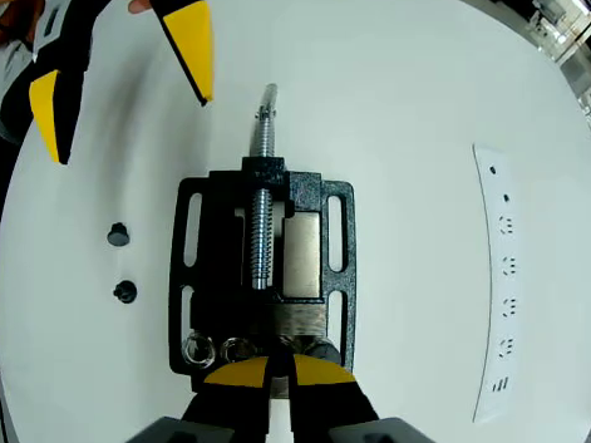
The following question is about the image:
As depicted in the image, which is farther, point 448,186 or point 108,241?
point 448,186

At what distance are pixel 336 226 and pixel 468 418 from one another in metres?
0.24

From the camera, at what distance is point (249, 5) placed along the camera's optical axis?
0.27m

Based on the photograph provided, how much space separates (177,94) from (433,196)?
263mm

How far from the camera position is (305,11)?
0.27 meters

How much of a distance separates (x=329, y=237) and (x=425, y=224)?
88 mm

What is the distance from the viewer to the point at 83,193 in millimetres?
194

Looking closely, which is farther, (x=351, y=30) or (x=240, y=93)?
(x=351, y=30)

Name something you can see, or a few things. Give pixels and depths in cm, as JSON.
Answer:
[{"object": "vise", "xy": [301, 255], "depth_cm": 17.0}, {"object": "table", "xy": [502, 286], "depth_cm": 20.0}]

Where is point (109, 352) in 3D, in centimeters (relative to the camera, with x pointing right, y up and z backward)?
(-15.6, -11.0, -16.3)

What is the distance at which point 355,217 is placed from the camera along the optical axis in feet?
0.67

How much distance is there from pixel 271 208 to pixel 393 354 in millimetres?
148

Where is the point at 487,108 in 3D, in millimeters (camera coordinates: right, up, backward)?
(253, 149, -256)

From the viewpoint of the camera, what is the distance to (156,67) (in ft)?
0.77

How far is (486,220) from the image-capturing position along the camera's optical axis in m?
0.22

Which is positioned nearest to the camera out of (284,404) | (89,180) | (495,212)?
(284,404)

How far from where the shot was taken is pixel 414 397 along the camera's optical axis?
173mm

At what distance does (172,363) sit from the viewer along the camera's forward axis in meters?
0.16
